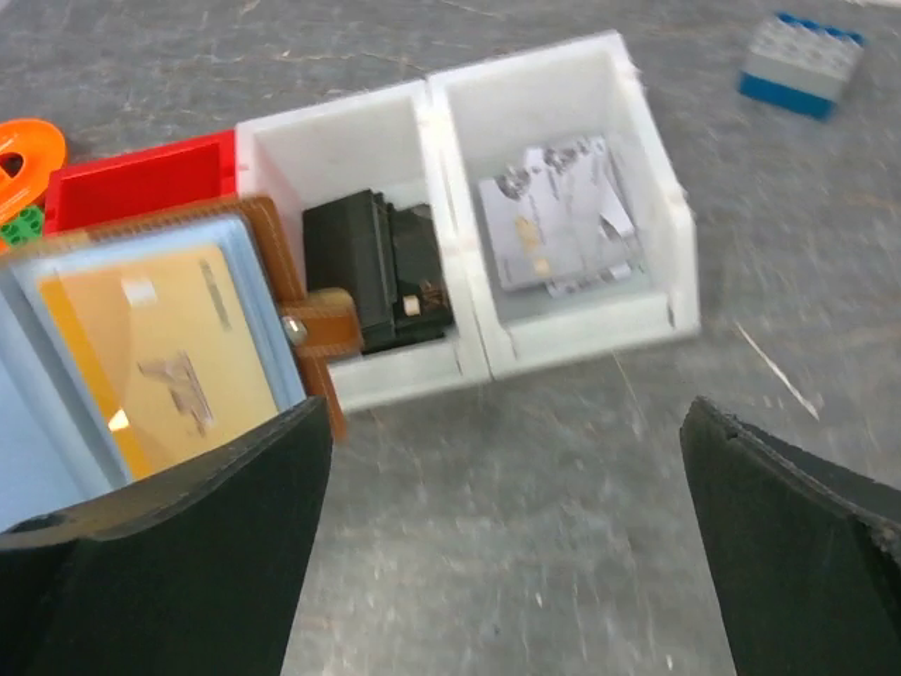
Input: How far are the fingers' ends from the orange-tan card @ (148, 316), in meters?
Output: ~0.129 m
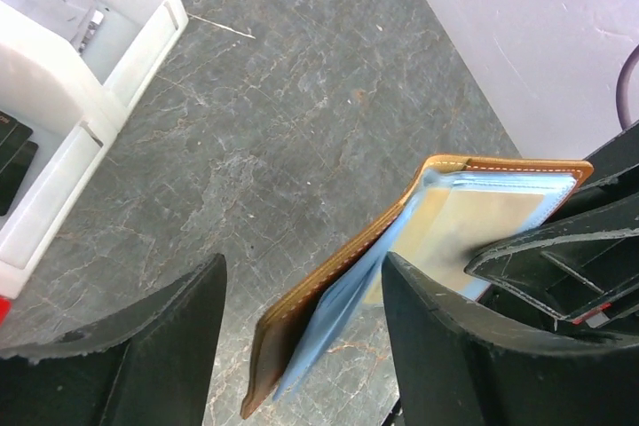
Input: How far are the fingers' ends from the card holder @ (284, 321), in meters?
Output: ~0.030 m
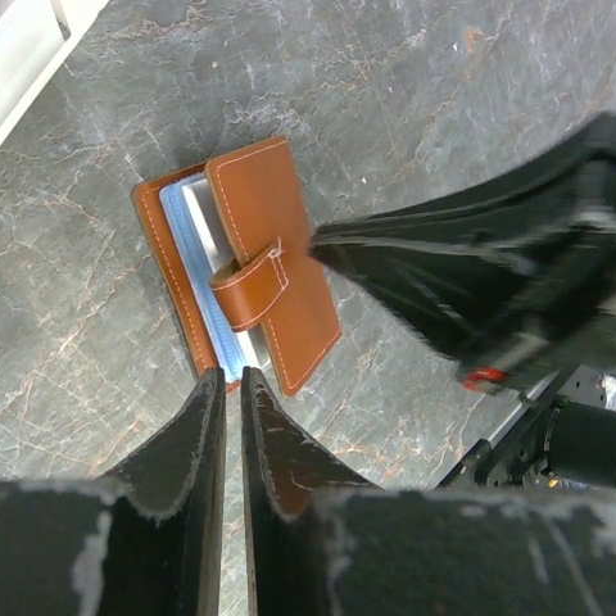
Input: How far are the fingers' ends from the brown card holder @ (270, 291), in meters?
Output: ~0.083 m
